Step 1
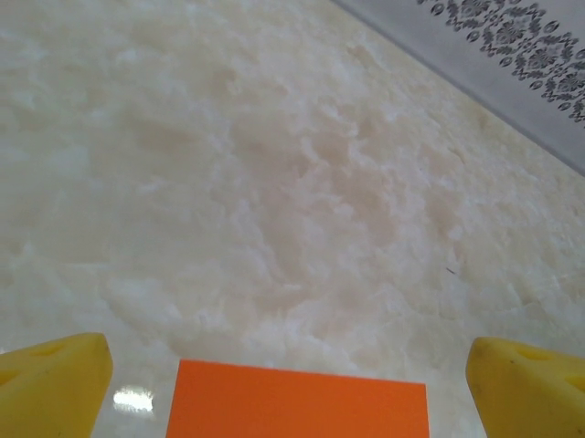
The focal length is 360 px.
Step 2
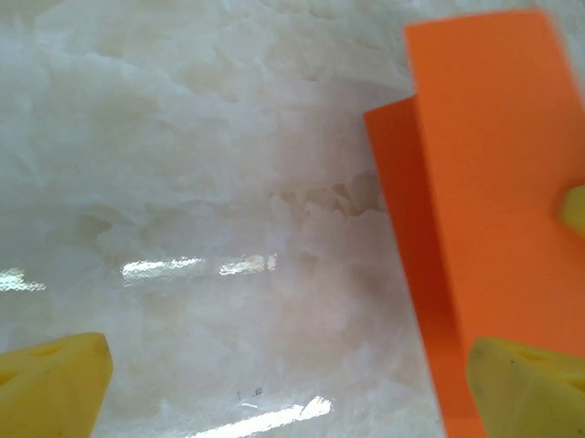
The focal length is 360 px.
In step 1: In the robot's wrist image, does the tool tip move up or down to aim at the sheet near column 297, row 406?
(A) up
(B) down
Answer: (B) down
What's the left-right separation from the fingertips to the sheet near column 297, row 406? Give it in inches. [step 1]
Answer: right: 0.2 in
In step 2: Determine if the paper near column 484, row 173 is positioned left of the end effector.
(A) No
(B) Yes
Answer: (A) No
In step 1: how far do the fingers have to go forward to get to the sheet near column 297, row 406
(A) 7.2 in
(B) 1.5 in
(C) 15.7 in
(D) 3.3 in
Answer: (D) 3.3 in
